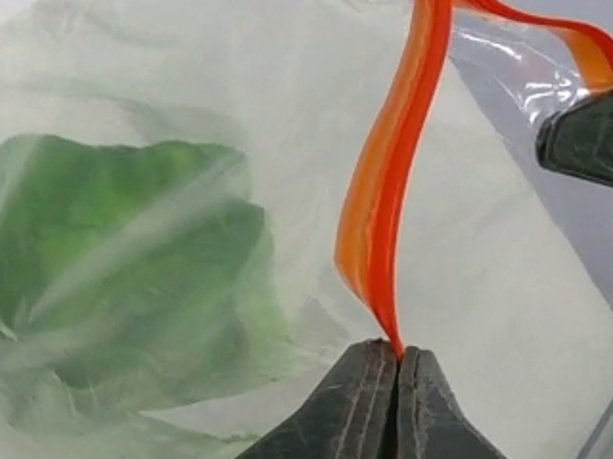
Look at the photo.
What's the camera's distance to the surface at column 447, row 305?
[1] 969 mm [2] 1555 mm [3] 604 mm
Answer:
[3] 604 mm
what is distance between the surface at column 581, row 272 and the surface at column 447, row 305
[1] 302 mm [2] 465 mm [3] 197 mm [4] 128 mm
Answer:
[3] 197 mm
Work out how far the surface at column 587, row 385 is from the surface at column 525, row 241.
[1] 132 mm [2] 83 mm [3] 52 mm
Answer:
[1] 132 mm
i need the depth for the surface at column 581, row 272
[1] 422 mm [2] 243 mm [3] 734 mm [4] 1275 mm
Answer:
[3] 734 mm
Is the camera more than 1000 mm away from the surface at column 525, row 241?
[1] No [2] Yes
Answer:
[1] No
